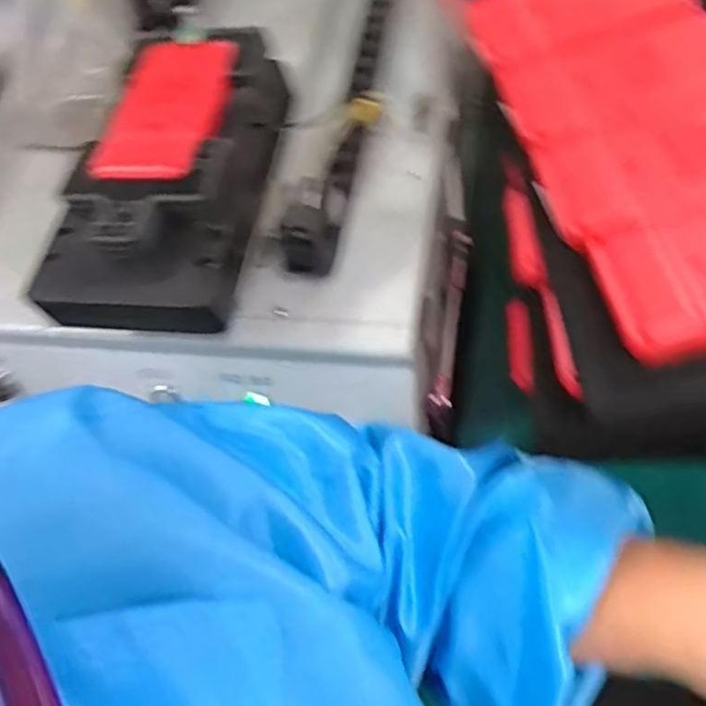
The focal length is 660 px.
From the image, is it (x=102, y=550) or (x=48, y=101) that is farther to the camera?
(x=48, y=101)

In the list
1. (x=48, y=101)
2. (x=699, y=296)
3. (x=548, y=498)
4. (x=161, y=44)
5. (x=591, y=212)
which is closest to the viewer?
(x=699, y=296)

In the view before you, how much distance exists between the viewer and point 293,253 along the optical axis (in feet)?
1.336

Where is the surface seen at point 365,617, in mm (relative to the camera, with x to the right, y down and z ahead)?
(6, 115, 302)

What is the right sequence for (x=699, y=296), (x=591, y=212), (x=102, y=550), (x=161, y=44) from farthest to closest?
(x=161, y=44), (x=591, y=212), (x=699, y=296), (x=102, y=550)

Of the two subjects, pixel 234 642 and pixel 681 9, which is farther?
pixel 681 9

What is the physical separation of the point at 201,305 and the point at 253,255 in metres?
0.079

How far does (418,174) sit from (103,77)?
0.246 metres

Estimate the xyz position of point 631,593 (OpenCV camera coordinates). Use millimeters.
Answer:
(128, 110, 309)

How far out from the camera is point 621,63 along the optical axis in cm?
34.5

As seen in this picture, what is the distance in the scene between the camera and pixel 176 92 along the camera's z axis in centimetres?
42.5

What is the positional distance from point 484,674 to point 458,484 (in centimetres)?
9.2

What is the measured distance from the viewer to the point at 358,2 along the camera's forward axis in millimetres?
571

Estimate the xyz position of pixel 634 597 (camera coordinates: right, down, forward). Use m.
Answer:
(0.129, 0.111, 0.308)

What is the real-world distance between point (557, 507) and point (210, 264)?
22.7 cm

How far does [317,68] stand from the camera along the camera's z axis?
20.58 inches

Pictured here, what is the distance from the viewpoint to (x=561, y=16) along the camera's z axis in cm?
37.6

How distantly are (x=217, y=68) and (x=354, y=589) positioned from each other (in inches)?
12.85

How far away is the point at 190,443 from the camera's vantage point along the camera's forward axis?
288 millimetres

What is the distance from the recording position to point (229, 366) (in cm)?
45.5

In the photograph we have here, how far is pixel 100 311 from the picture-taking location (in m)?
0.387

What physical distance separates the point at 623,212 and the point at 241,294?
0.820 ft

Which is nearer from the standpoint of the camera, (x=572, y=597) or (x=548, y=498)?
(x=572, y=597)
